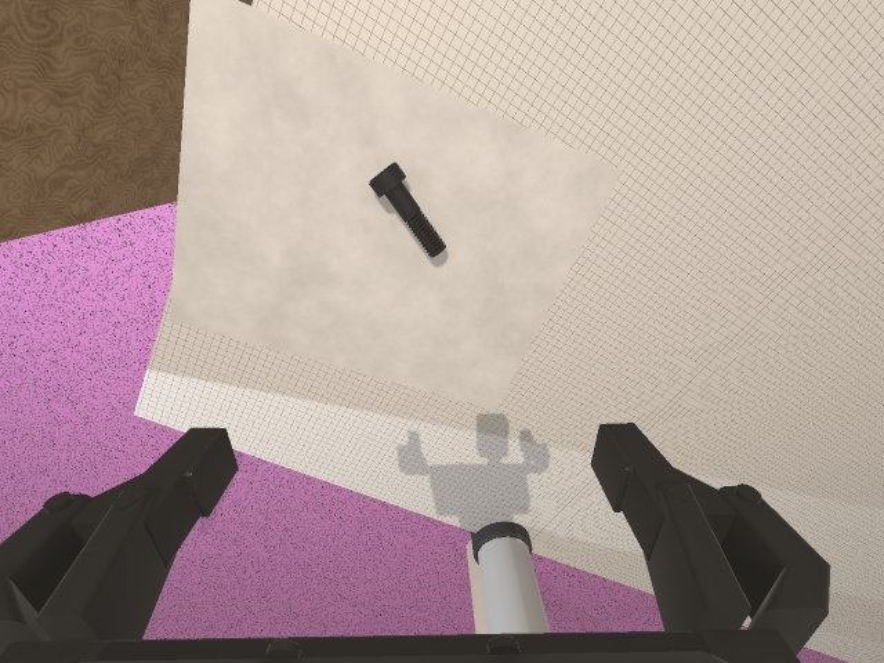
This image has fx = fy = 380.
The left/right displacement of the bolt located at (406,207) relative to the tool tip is 2 cm to the left.
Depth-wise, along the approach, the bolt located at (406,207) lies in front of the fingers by 26 cm.
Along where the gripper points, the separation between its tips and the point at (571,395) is 30 cm.
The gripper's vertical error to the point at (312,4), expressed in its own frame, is 18 cm up.
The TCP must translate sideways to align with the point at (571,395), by 17 cm to the right.
